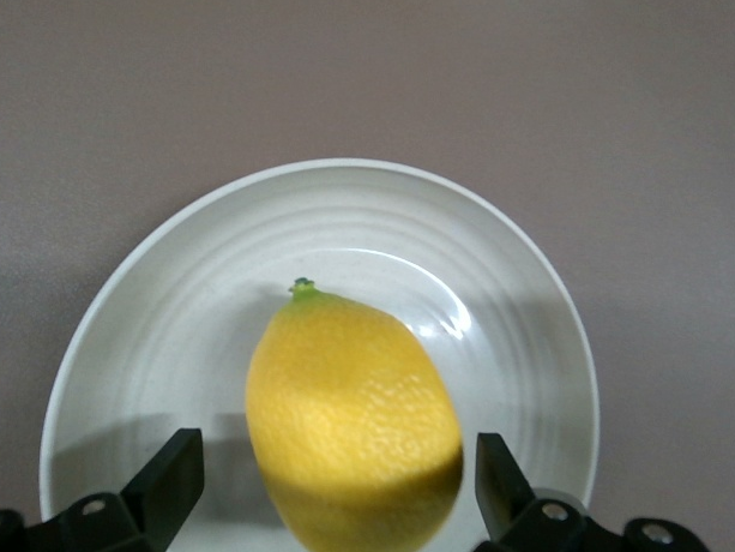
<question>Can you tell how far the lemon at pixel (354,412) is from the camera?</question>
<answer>The depth is 12.0 cm.</answer>
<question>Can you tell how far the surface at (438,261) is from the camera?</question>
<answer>The depth is 18.8 cm.</answer>
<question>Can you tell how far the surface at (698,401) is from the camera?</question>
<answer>The depth is 23.7 cm.</answer>
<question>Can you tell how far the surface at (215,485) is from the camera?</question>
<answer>The depth is 16.2 cm.</answer>
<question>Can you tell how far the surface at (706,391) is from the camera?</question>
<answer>The depth is 23.9 cm.</answer>
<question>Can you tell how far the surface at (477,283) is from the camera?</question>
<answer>The depth is 19.1 cm.</answer>
